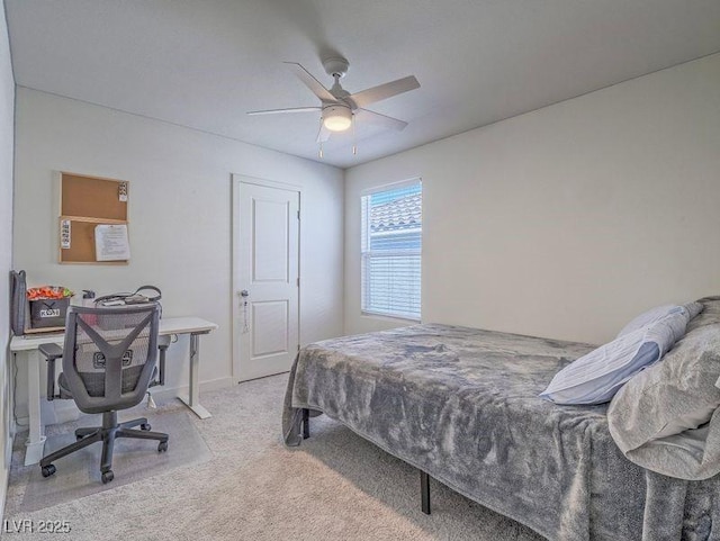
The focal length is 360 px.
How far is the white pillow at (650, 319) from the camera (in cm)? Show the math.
Opposite edges: (617, 334), (683, 308)
Real size ~ 38.7 cm
Size in pixels = sqrt((683 - 617)**2 + (334 - 308)**2) = 71 px
Depth = focal length * real size / size in pixels = 360 * 38.7 / 71 = 196.2 cm
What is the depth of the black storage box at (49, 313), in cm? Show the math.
Opposite edges: (28, 305), (69, 305)
Real size ~ 28.6 cm
Size in pixels = 69 - 28 = 41 px
Depth = focal length * real size / size in pixels = 360 * 28.6 / 41 = 251.1 cm
